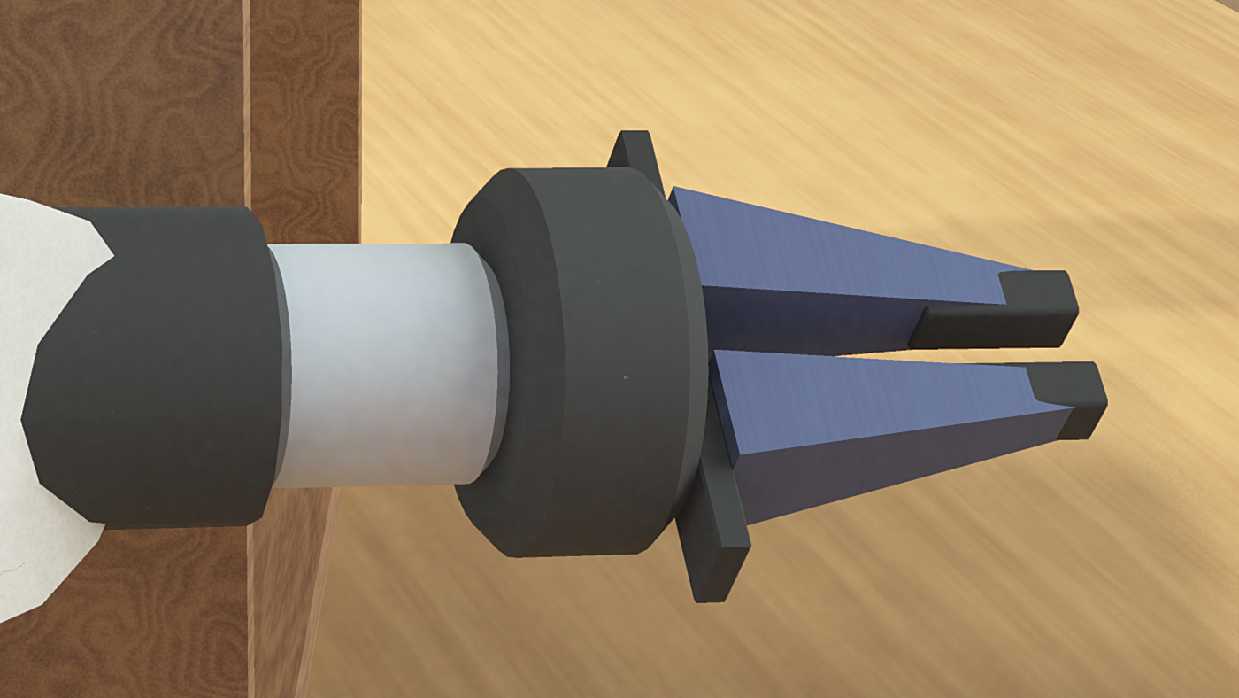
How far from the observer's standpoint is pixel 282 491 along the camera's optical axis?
1068 millimetres

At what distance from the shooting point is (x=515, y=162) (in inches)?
56.56

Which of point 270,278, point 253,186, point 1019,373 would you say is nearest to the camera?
point 270,278

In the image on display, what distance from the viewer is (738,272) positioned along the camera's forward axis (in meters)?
0.731

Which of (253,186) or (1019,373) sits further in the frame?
(253,186)

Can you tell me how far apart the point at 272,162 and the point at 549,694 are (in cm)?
24.1

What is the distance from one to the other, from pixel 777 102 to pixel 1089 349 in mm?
304

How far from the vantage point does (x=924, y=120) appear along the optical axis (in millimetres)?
1504

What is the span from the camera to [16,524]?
67.4cm

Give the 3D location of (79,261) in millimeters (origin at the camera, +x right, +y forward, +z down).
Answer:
(-87, 675, -14)

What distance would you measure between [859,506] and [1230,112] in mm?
461

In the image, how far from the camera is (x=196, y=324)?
0.679 meters

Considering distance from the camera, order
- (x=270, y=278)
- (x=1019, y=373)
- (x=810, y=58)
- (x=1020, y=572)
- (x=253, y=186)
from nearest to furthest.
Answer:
(x=270, y=278)
(x=1019, y=373)
(x=1020, y=572)
(x=253, y=186)
(x=810, y=58)

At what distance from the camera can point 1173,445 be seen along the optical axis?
1162mm

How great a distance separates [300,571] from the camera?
39.86 inches

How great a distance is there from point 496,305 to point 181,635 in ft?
0.400

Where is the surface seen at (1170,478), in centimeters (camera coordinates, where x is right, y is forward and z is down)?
(15.0, 113.6, 3.5)

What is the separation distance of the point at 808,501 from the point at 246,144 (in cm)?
12.5

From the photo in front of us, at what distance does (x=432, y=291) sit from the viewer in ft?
2.298

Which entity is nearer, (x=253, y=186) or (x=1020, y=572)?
(x=1020, y=572)

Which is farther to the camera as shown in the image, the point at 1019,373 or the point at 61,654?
the point at 61,654

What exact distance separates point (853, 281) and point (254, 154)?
45.0 cm

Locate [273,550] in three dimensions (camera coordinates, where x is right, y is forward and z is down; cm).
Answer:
(-8.5, 102.6, 5.0)
